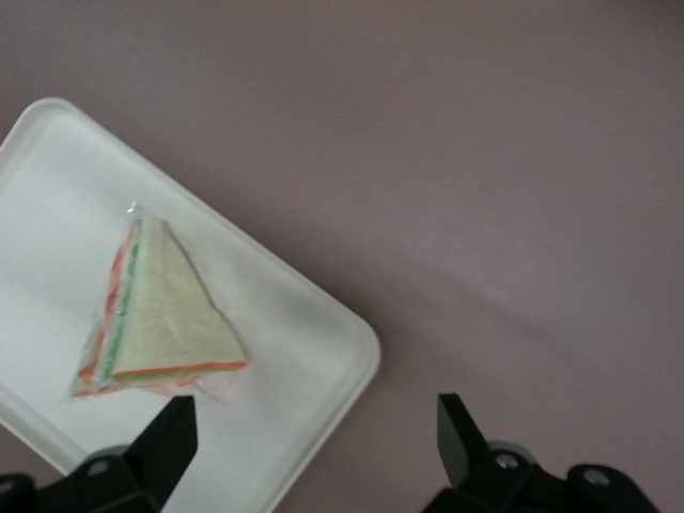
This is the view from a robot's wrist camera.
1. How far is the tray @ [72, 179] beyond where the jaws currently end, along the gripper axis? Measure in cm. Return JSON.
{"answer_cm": 22.4}
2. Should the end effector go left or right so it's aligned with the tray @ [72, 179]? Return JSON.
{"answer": "left"}
